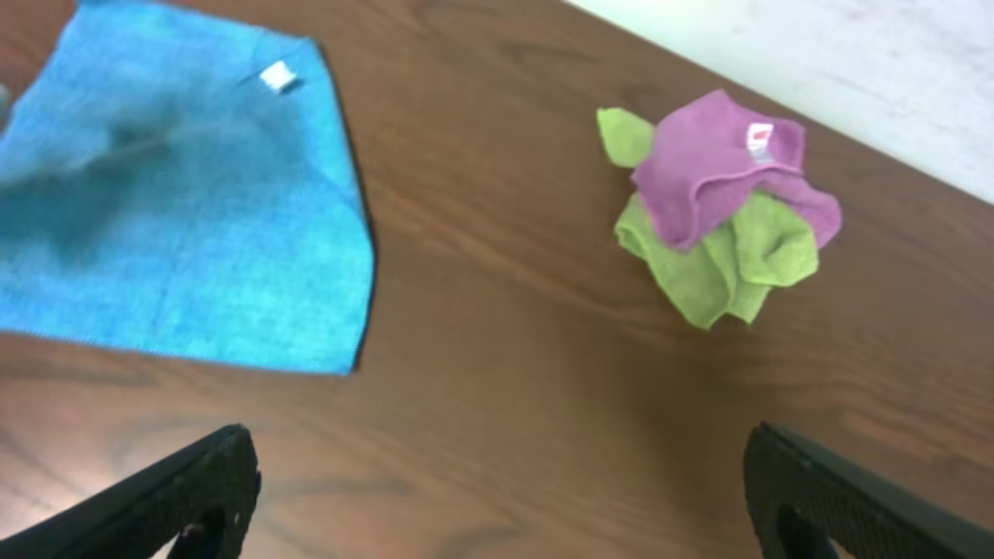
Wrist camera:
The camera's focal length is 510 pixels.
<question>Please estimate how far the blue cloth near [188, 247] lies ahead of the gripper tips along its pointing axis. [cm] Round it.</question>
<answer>29 centimetres</answer>
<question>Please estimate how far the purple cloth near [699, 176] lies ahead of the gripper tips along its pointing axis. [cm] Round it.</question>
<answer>34 centimetres</answer>
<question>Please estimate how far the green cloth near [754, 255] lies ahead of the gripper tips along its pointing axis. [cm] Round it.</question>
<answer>35 centimetres</answer>
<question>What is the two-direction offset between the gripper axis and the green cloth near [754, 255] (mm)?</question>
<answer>233 millimetres right; 98 millimetres down</answer>
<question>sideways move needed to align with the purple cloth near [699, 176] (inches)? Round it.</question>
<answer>7 inches right</answer>
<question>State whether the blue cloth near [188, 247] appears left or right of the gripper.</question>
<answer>Left</answer>
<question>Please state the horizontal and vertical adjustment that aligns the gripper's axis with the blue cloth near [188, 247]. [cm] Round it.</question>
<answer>24 centimetres left; 7 centimetres down</answer>
